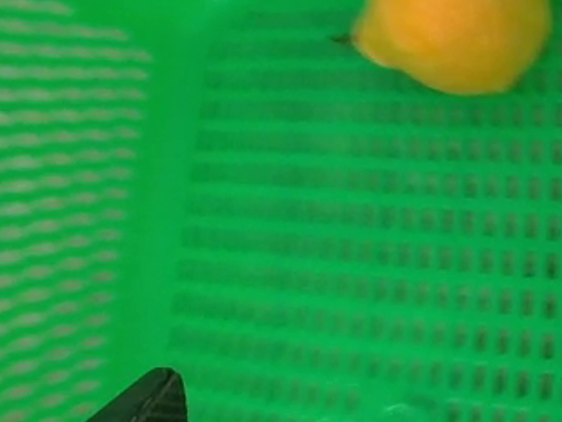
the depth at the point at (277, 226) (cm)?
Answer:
About 24.8 cm
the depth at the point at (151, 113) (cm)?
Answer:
About 26.2 cm
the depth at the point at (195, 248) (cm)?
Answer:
About 25.9 cm
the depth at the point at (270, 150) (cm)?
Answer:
About 25.3 cm
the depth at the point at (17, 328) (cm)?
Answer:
About 23.1 cm
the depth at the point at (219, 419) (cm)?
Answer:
About 24.7 cm
